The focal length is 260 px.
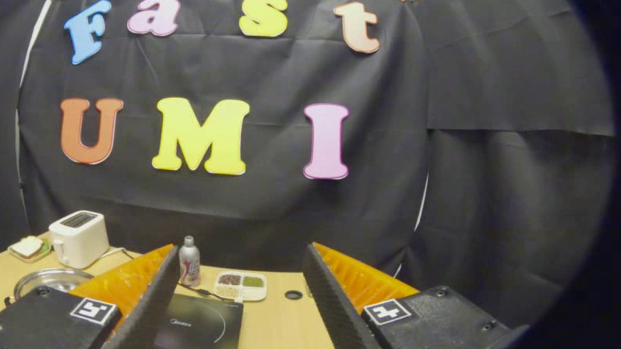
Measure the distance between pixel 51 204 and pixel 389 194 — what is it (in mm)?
1508

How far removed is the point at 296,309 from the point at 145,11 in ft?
4.750

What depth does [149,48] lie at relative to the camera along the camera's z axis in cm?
74.6

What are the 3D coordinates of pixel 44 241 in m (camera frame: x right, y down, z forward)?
(-0.920, 0.331, 0.490)

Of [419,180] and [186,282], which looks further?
[419,180]

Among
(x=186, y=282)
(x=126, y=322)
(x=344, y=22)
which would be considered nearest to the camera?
(x=126, y=322)

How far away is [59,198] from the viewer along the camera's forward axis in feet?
2.264

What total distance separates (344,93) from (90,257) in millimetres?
1152

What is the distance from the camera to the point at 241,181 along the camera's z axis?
2.914 ft

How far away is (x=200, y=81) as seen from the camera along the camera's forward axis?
32.44 inches

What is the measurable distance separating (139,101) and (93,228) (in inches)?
22.88

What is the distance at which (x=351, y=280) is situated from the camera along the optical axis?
0.378 feet

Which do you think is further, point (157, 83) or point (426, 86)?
point (426, 86)

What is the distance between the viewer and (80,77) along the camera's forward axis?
2.173 feet

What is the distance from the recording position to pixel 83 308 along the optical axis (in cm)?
4.8

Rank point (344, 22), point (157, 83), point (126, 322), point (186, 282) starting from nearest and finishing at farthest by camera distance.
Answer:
1. point (126, 322)
2. point (186, 282)
3. point (157, 83)
4. point (344, 22)

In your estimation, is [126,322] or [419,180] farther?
[419,180]

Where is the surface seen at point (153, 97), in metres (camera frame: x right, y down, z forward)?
(-0.583, -0.333, 0.780)

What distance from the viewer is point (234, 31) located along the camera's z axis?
32.92 inches

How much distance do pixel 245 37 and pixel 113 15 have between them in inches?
27.02

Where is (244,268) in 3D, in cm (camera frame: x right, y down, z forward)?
(-24.4, 43.8, 93.6)

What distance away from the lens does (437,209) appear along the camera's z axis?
92.0 cm

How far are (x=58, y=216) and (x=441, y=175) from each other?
1676mm
